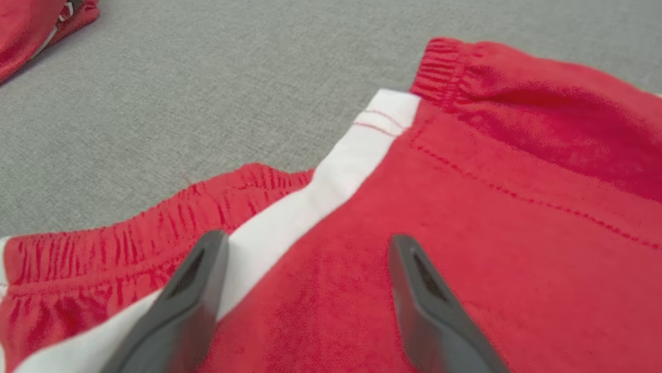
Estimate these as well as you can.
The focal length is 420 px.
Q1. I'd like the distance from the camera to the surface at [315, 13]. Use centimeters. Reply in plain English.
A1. In this image, the depth of the surface at [315, 13] is roughly 27.2 centimeters.

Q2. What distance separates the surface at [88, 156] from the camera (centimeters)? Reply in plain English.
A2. The surface at [88, 156] sits 20.1 centimeters from the camera.

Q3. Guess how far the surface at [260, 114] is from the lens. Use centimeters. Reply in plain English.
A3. The distance from the camera to the surface at [260, 114] is 20.0 centimeters.

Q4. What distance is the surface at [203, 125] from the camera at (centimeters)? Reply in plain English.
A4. From the lens, the surface at [203, 125] is about 20.2 centimeters away.

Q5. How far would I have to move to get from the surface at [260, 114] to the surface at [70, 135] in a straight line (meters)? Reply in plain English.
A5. The vector from the surface at [260, 114] to the surface at [70, 135] has a length of 0.109 meters.

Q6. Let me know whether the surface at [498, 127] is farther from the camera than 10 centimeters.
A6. yep

